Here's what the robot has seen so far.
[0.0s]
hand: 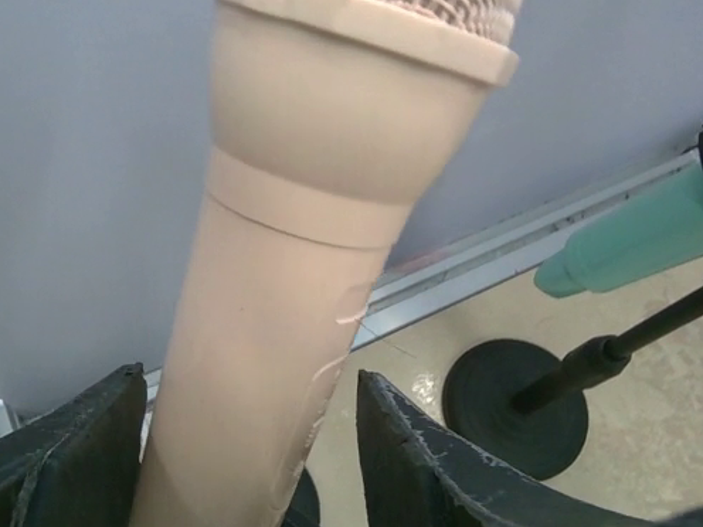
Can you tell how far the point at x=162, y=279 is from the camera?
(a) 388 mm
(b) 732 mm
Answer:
(a) 388 mm
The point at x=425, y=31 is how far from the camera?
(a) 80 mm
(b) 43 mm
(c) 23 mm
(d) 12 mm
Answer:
(a) 80 mm
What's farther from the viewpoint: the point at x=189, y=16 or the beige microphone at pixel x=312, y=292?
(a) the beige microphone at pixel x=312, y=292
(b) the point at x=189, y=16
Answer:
(b) the point at x=189, y=16
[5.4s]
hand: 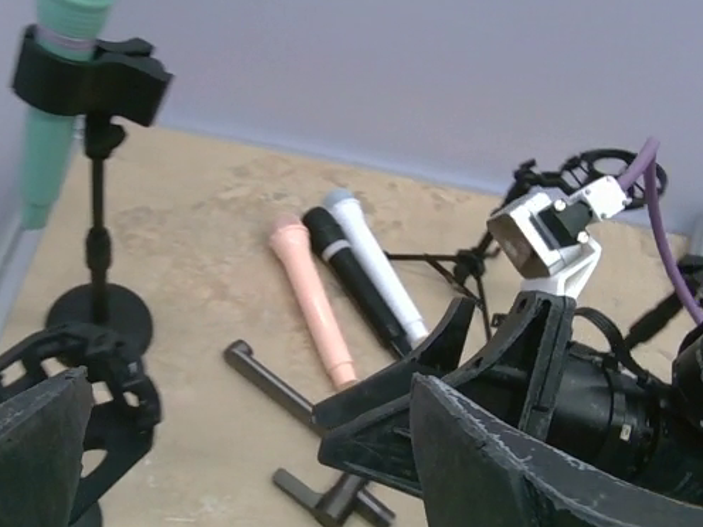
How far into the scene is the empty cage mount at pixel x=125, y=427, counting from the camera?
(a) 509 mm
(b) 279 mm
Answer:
(b) 279 mm
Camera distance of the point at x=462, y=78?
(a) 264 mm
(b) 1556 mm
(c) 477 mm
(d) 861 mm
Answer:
(d) 861 mm
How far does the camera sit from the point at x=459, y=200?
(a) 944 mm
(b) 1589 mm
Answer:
(a) 944 mm
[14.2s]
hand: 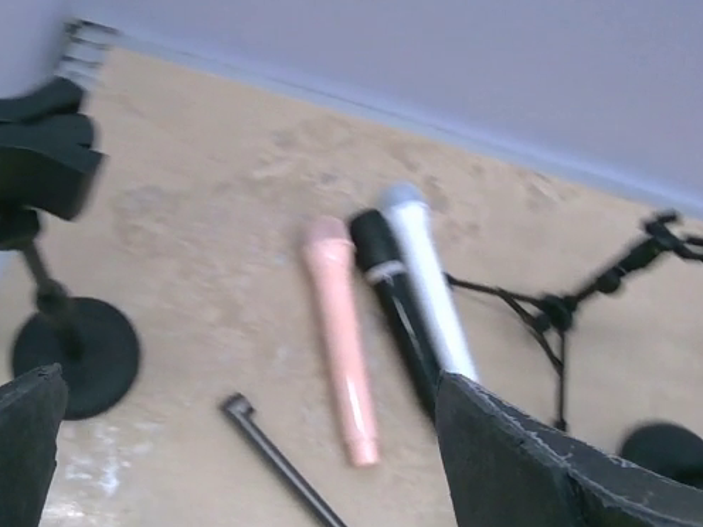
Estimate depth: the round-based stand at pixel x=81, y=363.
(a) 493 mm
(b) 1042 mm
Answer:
(a) 493 mm
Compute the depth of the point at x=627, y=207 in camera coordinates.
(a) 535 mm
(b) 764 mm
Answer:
(b) 764 mm
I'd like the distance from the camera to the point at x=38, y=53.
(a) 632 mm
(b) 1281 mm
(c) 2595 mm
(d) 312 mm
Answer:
(a) 632 mm
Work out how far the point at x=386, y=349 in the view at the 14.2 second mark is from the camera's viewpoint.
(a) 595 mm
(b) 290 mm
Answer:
(a) 595 mm
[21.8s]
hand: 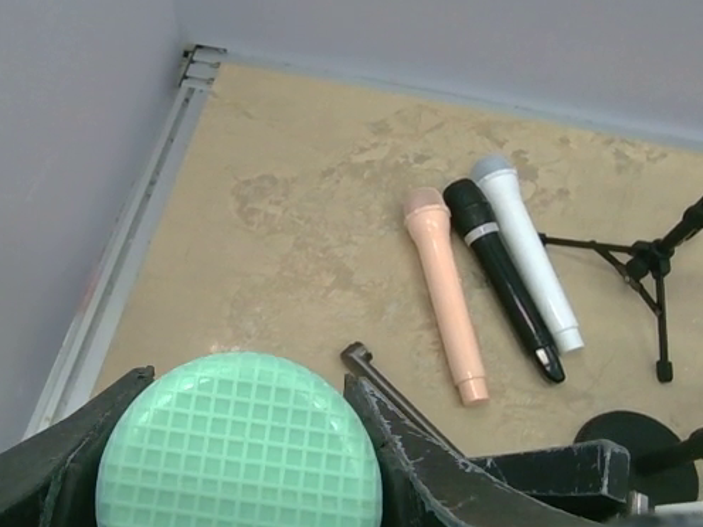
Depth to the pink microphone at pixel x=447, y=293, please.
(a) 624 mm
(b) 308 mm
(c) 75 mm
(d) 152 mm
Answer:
(a) 624 mm
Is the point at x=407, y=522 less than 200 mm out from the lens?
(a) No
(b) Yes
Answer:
(b) Yes
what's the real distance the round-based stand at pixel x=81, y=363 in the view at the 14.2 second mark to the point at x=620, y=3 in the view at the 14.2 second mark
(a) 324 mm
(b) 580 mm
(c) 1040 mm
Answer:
(b) 580 mm
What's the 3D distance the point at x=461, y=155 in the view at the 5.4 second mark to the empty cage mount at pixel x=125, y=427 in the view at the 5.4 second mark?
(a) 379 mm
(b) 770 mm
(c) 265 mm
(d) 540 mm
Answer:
(b) 770 mm
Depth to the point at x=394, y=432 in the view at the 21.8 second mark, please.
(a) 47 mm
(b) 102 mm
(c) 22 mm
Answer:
(b) 102 mm
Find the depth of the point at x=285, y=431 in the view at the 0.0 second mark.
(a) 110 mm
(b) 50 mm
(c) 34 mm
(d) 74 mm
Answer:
(a) 110 mm
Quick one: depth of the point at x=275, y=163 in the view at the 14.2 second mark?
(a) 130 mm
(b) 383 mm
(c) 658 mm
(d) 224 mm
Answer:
(c) 658 mm
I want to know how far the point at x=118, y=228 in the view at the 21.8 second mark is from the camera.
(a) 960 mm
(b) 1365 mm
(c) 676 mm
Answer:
(c) 676 mm
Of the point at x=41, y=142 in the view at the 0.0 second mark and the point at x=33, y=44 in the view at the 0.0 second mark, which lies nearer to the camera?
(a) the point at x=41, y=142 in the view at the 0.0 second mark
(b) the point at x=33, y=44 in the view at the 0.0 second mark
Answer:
(b) the point at x=33, y=44 in the view at the 0.0 second mark
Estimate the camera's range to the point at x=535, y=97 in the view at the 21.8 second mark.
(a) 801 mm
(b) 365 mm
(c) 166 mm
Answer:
(a) 801 mm
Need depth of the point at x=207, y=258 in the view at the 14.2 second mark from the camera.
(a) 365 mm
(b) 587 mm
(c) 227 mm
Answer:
(b) 587 mm
